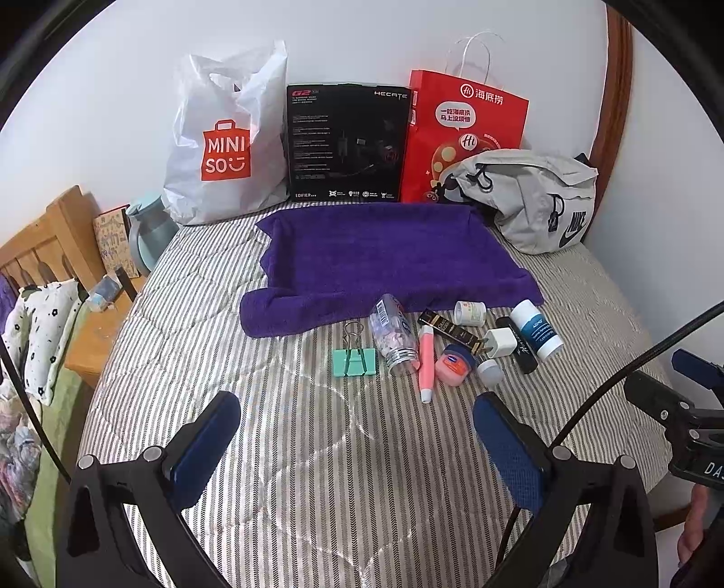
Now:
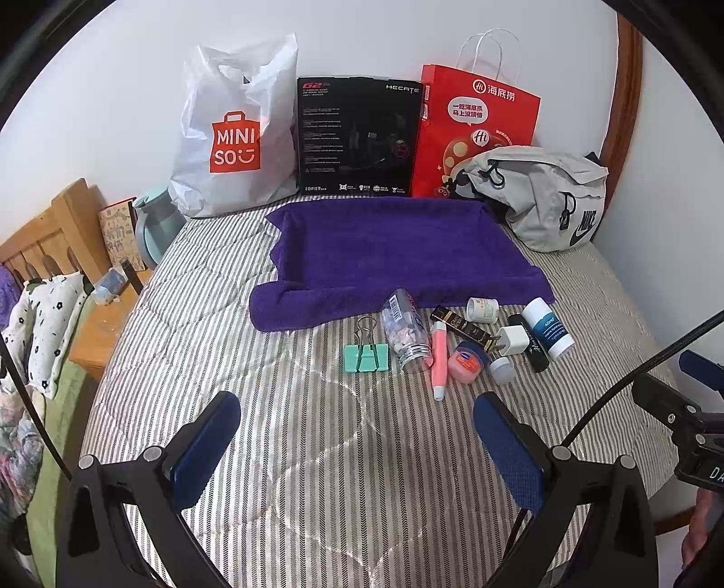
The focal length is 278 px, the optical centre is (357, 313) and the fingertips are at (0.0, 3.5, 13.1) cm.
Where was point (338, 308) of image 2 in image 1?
[327, 314]
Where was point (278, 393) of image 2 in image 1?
[269, 398]
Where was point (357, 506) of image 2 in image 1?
[346, 507]
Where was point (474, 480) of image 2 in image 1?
[463, 481]
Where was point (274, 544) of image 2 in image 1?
[266, 545]
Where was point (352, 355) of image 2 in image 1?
[341, 360]
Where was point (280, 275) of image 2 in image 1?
[270, 282]
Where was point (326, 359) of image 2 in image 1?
[315, 363]
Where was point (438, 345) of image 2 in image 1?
[425, 349]
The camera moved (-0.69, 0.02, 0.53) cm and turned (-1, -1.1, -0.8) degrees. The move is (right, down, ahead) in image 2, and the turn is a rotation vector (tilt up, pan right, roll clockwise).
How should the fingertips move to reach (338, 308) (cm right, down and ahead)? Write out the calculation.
Same point in image 1: (327, 314)
Lens distortion: small
Without the rotation = (327, 314) rotated by (1, 1.1, 0.8) degrees = (332, 309)
Shift in x = 332 - 338 = -6 px, too small to triangulate
Estimated depth ≈ 29.3 cm
Right of the camera = (x - centre x) · depth / focal length = (338 - 357) · 29.3 / 278 = -2.0 cm
Down from the camera = (y - centre y) · depth / focal length = (308 - 313) · 29.3 / 278 = -0.5 cm
Offset = (right, down, depth) - fingertips = (-2.0, -0.5, 29.3) - (0.0, 3.5, 13.1) = (-2.0, -4.0, 16.2) cm
Is that point where the fingertips would close? no
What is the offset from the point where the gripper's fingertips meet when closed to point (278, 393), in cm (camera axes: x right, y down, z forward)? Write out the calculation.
Same point in image 1: (269, 398)
Lens distortion: small
Without the rotation = (269, 398) rotated by (1, 1.1, 0.8) degrees = (274, 391)
Shift in x = 274 - 278 = -4 px, too small to triangulate
Estimated depth ≈ 24.5 cm
Right of the camera ≈ -7.4 cm
Down from the camera ≈ 7.5 cm
Offset = (right, down, depth) - fingertips = (-7.4, 7.5, 24.5) - (0.0, 3.5, 13.1) = (-7.4, 4.0, 11.4) cm
Is that point where the fingertips would close? no
